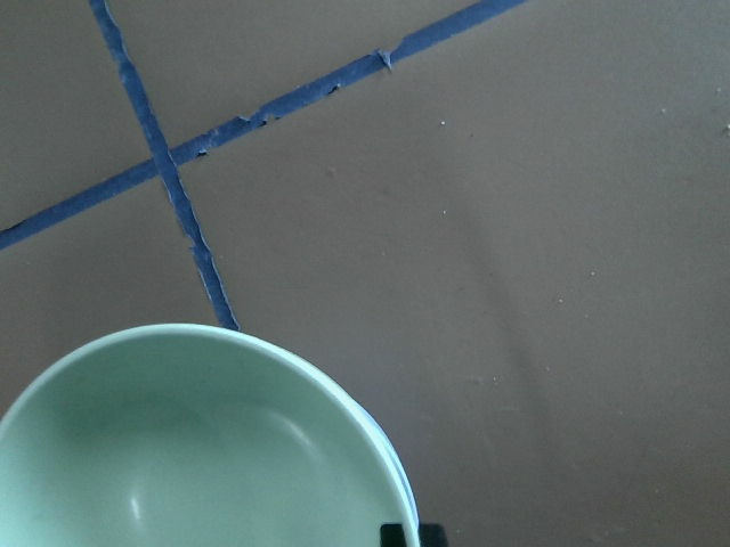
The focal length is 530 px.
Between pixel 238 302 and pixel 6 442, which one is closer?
pixel 6 442

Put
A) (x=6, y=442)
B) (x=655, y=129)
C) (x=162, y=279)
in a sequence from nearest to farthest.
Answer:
(x=6, y=442), (x=655, y=129), (x=162, y=279)

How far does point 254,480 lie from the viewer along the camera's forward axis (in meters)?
0.204

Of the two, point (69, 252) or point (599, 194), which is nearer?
point (599, 194)

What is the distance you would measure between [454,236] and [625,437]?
126mm

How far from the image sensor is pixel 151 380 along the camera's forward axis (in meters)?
0.191

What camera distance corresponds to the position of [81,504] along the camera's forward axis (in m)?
0.193

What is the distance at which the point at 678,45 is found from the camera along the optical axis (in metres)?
0.245

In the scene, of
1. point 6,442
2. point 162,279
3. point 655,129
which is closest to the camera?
point 6,442

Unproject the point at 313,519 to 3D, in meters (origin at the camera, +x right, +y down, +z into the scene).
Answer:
(-0.020, 0.094, 0.200)

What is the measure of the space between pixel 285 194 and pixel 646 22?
191 millimetres

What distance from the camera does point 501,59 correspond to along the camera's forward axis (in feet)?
0.839

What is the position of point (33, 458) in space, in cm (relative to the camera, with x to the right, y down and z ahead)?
(-11.6, 6.5, 18.3)

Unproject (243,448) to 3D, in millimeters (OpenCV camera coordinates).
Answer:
(-48, 69, 204)

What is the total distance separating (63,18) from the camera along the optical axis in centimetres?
28.7

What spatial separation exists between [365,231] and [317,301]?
0.043 m

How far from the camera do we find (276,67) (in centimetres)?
27.1

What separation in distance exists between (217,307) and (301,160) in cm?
8.9

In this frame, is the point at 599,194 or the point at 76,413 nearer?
the point at 76,413

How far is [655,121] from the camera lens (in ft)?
0.810

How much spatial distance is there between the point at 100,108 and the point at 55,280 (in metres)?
0.098

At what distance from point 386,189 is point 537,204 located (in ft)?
0.243

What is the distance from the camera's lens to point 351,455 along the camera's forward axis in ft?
0.649
